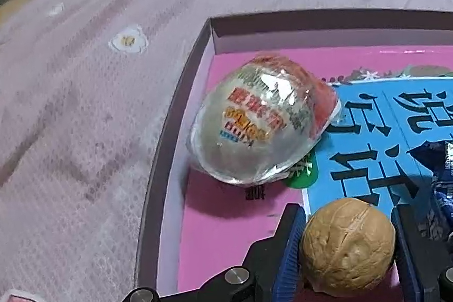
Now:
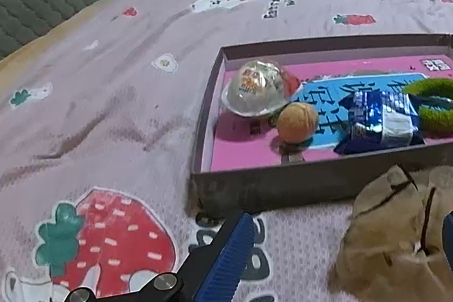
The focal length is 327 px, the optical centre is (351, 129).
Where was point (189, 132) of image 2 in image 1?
[145, 181]
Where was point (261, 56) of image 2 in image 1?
[268, 33]
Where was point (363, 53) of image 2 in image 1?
[420, 36]
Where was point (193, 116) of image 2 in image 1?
[154, 146]
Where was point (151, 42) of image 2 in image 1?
[121, 5]
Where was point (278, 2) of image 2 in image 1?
out of view
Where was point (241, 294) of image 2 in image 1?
out of view
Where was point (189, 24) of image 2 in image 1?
out of view
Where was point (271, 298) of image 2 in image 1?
out of view
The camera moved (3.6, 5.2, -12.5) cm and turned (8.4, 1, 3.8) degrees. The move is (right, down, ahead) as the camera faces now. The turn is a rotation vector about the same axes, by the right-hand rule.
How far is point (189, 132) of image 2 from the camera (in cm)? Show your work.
Same point in image 1: (145, 181)
Lens distortion: too large to triangulate
Estimated depth ≈ 26.8 cm
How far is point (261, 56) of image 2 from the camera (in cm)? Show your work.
Same point in image 1: (268, 33)
Lens distortion: too large to triangulate
Estimated depth ≈ 37.4 cm
